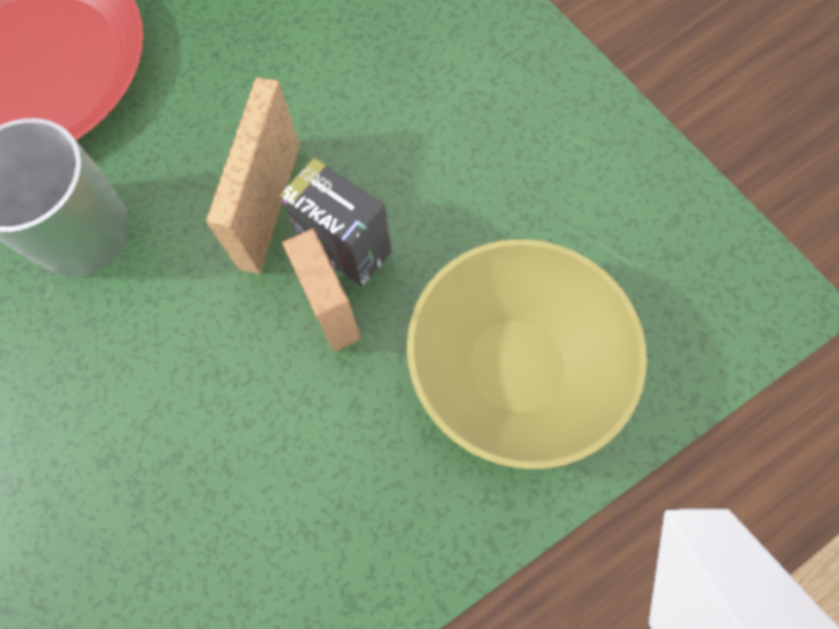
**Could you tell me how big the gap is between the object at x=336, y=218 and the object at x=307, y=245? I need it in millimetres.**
5mm

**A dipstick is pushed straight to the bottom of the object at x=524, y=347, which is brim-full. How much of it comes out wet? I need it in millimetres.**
33mm

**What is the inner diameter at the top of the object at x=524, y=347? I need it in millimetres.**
96mm

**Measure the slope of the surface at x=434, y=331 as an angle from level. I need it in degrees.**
53 deg

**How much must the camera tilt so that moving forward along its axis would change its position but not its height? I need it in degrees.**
72 deg

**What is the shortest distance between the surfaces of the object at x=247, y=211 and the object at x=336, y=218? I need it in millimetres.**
16mm

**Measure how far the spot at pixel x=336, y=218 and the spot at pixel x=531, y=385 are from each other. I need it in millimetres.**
120mm

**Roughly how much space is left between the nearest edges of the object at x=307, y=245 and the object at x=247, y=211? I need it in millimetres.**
25mm

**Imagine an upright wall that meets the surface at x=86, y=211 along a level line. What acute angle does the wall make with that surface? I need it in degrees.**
1 deg

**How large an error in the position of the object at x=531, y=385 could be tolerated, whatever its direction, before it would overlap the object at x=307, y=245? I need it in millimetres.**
25mm

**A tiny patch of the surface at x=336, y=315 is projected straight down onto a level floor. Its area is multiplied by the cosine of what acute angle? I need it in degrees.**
89 deg

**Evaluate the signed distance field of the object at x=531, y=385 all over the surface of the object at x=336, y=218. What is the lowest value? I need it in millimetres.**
33mm

